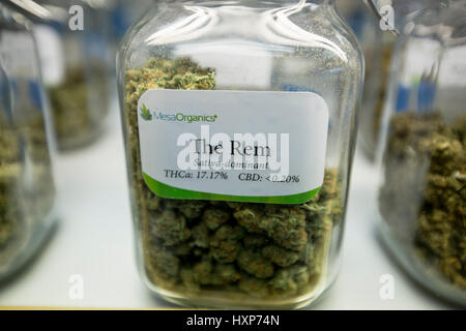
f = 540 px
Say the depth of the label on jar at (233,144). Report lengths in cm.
about 28.2 centimetres
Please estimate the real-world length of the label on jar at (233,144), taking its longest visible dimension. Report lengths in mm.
about 97 millimetres
